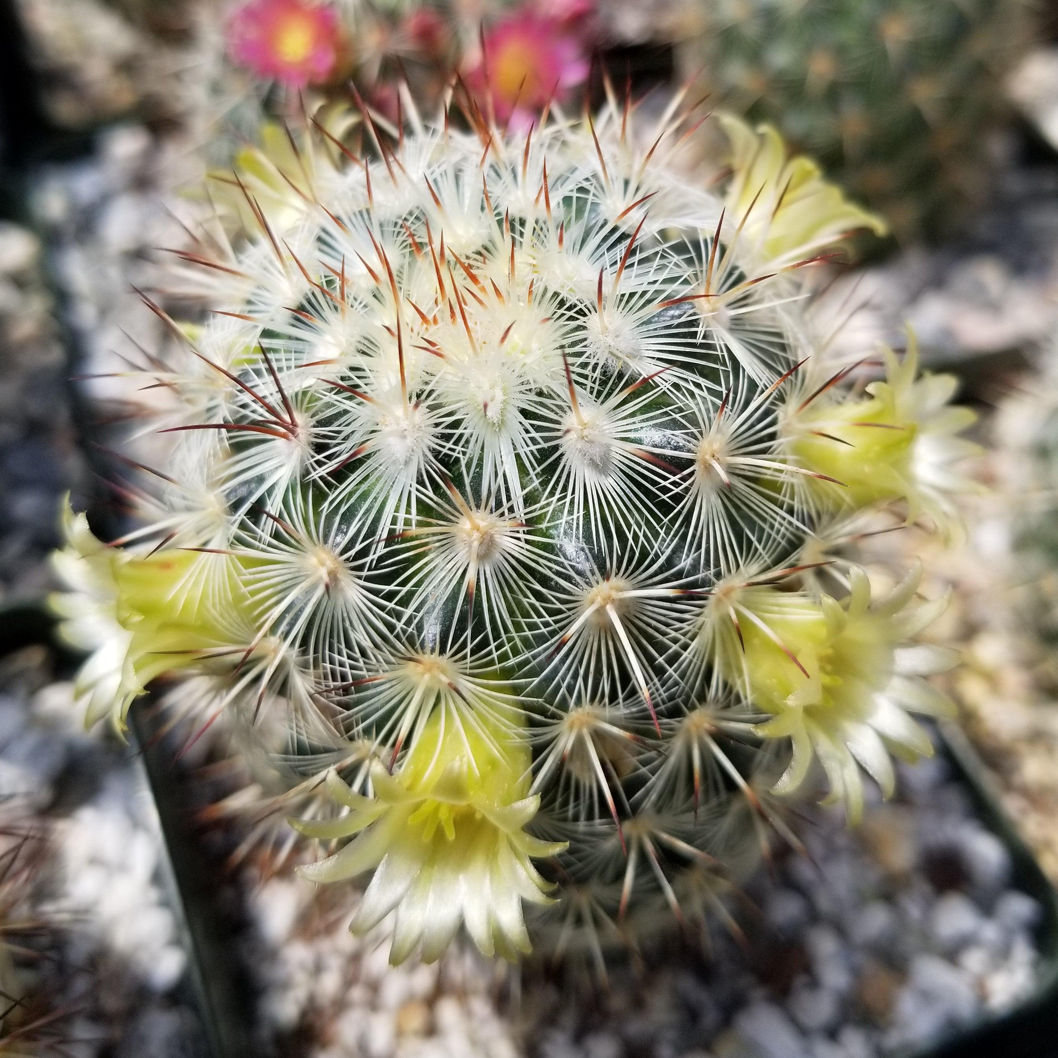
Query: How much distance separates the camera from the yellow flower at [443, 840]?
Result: Approx. 9.2 cm
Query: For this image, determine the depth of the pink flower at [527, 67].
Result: Approx. 15.0 cm
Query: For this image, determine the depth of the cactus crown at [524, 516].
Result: Approx. 9.1 cm
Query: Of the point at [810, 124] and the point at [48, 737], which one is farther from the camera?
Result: The point at [810, 124]
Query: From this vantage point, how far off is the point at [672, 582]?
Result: Approx. 9.3 cm
